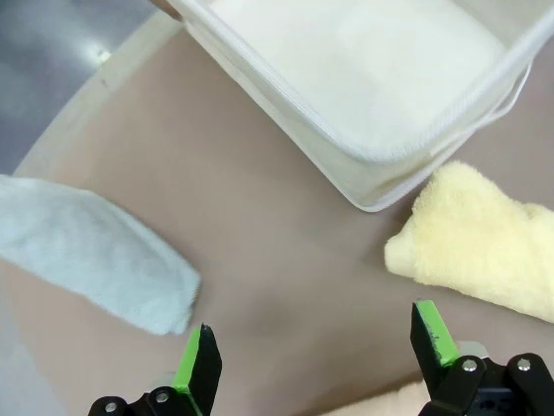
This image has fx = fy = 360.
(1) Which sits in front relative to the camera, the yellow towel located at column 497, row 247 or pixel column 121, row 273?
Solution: yellow towel located at column 497, row 247
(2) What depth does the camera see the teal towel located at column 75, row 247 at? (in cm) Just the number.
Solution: 23.7
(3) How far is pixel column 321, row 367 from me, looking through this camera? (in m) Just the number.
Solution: 0.281
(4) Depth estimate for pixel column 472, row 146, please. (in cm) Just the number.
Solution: 26.8
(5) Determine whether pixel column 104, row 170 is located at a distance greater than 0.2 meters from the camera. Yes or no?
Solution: yes
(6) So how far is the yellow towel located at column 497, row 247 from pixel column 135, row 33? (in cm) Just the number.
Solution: 170.8
